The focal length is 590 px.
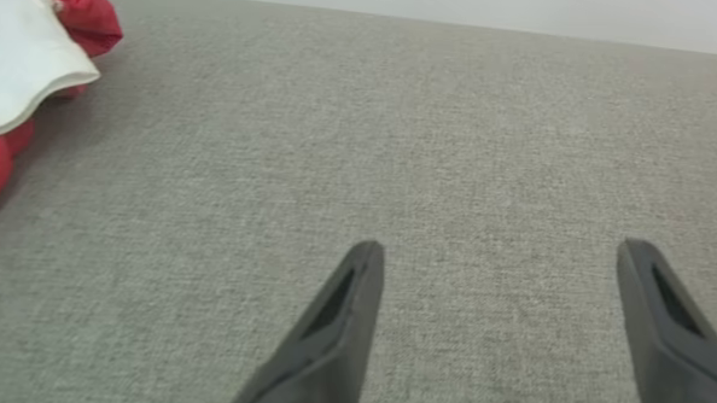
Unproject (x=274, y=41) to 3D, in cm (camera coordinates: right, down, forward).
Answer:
(-4.6, -8.9, 34.7)

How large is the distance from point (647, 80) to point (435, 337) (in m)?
0.22

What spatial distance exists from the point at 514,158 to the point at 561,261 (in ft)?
0.20

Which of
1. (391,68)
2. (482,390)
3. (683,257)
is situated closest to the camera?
(482,390)

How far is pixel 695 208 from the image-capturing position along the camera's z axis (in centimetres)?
21.4

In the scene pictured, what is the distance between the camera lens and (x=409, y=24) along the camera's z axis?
1.228 ft

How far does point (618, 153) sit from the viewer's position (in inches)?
9.61

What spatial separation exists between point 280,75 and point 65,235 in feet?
0.42

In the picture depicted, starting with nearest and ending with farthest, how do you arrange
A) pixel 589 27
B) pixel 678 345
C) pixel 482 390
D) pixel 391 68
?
1. pixel 678 345
2. pixel 482 390
3. pixel 391 68
4. pixel 589 27

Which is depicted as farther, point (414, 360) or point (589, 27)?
point (589, 27)

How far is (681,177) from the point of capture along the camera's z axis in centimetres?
22.9

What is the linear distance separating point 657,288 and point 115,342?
0.15 m

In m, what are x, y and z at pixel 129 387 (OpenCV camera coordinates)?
(-0.060, 0.050, 0.172)

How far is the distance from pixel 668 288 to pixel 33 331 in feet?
0.57

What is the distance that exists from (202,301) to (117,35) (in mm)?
174

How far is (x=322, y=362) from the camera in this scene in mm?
81

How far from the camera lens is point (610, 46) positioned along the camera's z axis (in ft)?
1.16

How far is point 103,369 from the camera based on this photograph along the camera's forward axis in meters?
0.18

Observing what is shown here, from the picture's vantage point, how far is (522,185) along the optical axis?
22.7cm

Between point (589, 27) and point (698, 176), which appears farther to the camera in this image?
point (589, 27)

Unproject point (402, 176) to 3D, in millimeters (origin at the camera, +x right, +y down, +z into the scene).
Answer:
(17, -10, 234)

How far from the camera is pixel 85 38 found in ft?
0.95

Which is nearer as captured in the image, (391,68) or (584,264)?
(584,264)
